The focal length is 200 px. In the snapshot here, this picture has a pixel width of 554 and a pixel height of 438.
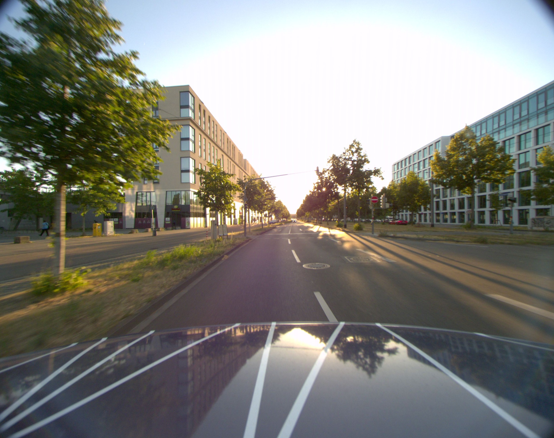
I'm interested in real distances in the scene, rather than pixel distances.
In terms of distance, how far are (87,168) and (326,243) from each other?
11.7 meters

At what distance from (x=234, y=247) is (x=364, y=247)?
7125 millimetres

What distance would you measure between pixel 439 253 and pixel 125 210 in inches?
1749

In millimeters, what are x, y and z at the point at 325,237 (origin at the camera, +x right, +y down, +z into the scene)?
(4012, 1571, 16888)

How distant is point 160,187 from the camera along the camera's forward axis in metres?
35.9

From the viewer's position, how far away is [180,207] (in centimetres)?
3578

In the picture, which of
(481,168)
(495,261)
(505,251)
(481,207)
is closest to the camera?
(495,261)

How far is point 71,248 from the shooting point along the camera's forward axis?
1269 cm

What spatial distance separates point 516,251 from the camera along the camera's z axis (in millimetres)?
8505

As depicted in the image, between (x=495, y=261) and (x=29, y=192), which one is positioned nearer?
(x=495, y=261)

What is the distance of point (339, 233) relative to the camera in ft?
66.0

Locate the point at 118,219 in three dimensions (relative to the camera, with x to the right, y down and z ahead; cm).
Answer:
(-2924, 14, 3683)

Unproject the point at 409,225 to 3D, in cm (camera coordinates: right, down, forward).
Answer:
(2089, 105, 3229)

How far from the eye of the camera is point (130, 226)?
36.5m

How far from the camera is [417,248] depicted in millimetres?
10051

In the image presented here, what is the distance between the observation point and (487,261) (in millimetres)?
7070

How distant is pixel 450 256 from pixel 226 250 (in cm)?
956

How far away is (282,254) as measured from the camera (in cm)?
951

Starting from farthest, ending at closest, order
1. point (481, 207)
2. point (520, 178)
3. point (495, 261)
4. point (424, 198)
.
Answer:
point (481, 207), point (520, 178), point (424, 198), point (495, 261)

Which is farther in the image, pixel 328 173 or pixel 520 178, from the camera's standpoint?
pixel 520 178

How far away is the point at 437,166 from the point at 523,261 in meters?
18.7

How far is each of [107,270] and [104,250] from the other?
267 inches

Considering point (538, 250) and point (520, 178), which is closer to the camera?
point (538, 250)
